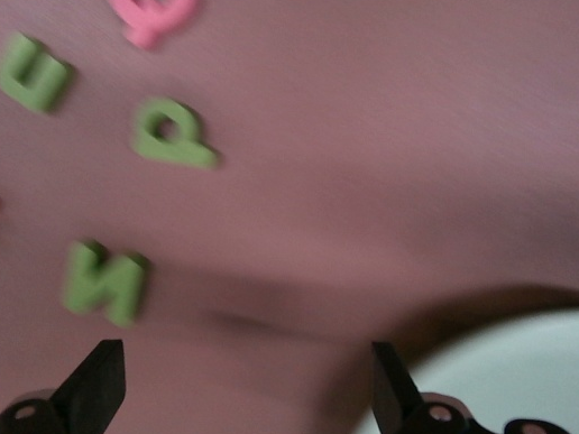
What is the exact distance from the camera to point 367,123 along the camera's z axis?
0.176m

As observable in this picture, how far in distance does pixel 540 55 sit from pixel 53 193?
0.208 meters

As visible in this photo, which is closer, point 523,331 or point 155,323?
point 523,331

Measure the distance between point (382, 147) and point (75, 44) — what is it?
0.132 meters

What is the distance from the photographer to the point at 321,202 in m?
0.183

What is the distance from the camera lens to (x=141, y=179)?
0.602 ft

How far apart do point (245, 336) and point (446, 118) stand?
0.127 m

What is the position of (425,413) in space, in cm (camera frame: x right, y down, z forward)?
(3.3, 4.8, 10.9)

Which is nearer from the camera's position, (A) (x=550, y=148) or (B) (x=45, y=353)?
(A) (x=550, y=148)

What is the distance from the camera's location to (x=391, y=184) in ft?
0.594

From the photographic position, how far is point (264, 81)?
0.568 feet

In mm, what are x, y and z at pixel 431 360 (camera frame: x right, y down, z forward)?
(63, 64, 198)

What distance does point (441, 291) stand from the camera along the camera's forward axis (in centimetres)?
19.1

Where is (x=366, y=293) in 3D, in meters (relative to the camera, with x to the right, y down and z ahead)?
(0.033, 0.033, 0.192)

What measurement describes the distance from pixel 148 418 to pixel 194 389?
29mm

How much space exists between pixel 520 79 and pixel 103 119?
0.169 meters

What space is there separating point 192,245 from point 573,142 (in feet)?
0.532

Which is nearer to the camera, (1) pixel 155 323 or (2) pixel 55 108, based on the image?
(2) pixel 55 108

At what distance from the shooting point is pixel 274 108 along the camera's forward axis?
17.5cm

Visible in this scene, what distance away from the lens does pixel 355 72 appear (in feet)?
0.562

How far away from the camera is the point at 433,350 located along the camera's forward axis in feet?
0.645
